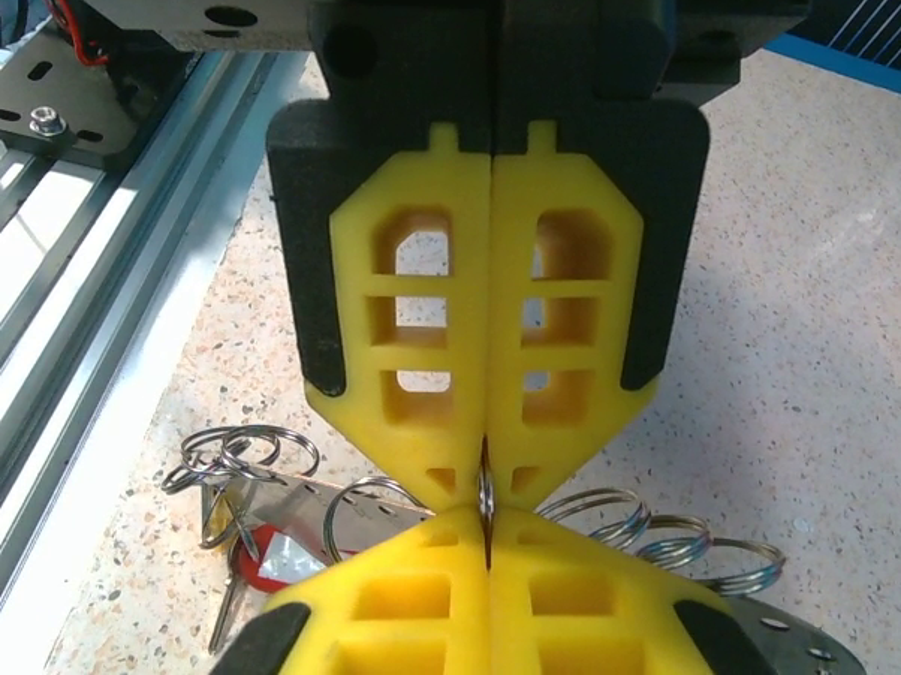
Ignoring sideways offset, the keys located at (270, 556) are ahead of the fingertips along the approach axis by 2.7 inches.
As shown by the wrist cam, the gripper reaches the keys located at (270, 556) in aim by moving down.
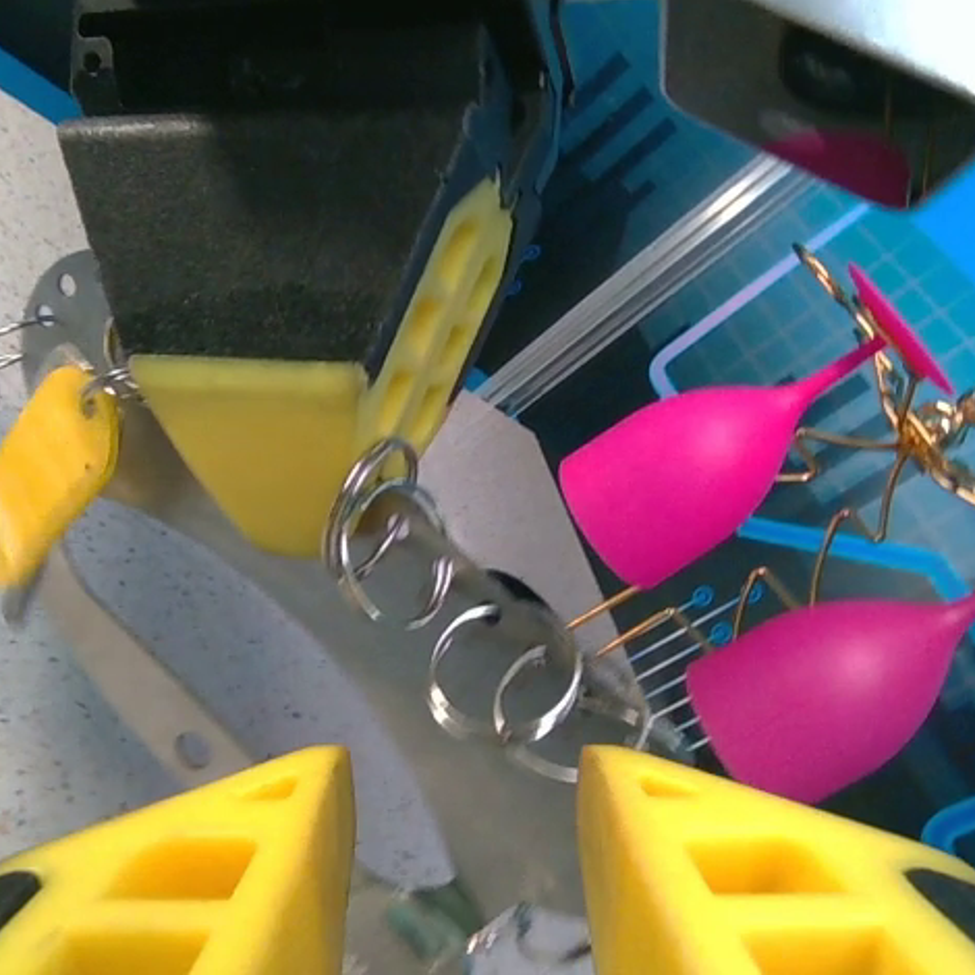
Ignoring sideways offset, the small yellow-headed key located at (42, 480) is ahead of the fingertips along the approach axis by 1.9 inches.
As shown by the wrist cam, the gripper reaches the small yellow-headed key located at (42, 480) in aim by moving up.
